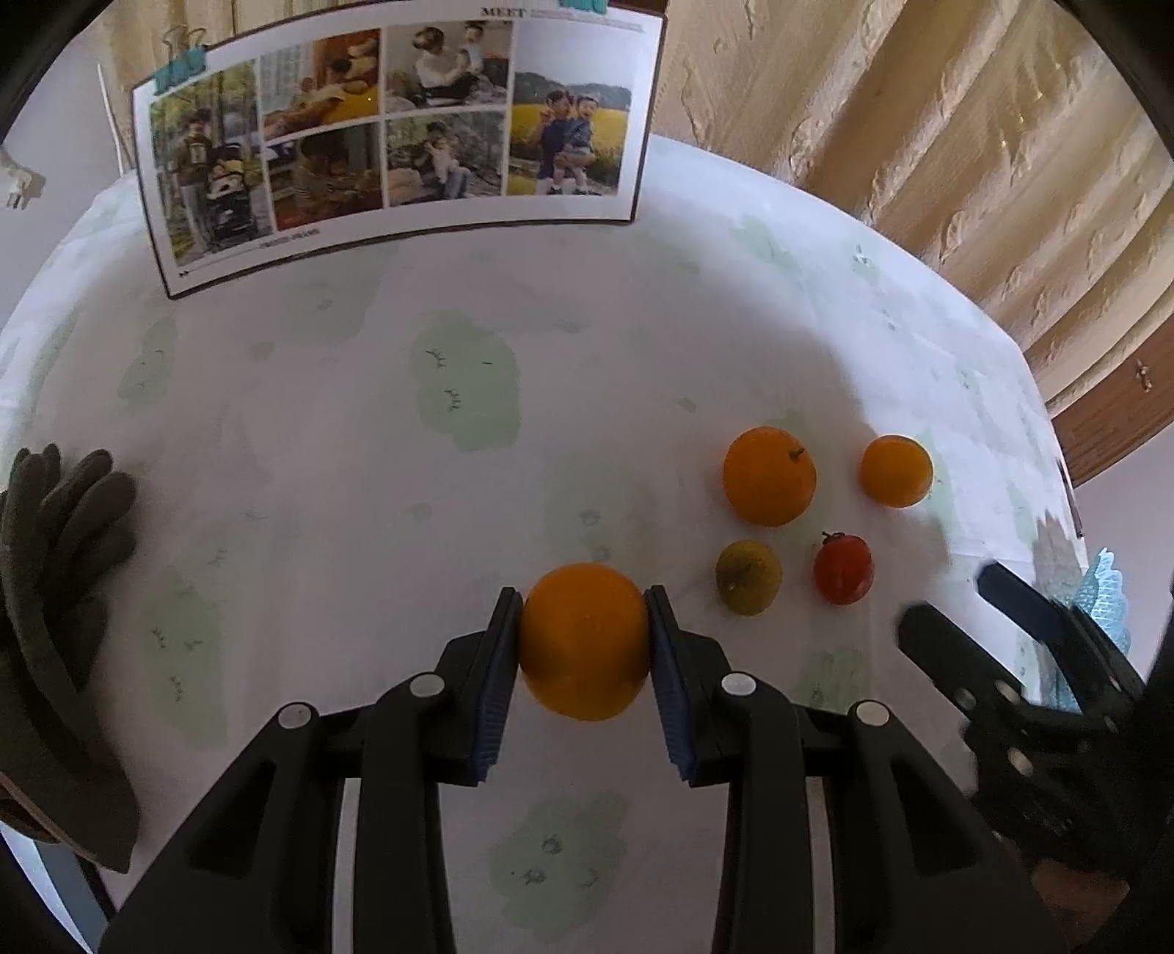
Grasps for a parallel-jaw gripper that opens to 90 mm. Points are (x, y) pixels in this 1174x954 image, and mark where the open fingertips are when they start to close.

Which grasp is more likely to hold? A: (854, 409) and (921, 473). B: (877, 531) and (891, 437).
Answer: B

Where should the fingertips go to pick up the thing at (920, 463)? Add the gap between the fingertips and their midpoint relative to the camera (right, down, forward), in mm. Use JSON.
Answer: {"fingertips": [[847, 448], [917, 509]], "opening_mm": 59, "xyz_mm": [158, -2, 199]}

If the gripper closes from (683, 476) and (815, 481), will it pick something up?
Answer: Yes

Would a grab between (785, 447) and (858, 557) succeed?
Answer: No

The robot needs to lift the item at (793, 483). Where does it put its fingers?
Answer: [[714, 427], [798, 547]]

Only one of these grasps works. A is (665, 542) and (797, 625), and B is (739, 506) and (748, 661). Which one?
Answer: A

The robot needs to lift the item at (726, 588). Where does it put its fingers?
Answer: [[682, 550], [787, 612]]

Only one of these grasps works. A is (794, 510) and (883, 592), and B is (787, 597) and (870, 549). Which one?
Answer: B

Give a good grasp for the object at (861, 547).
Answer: [[816, 514], [849, 629]]

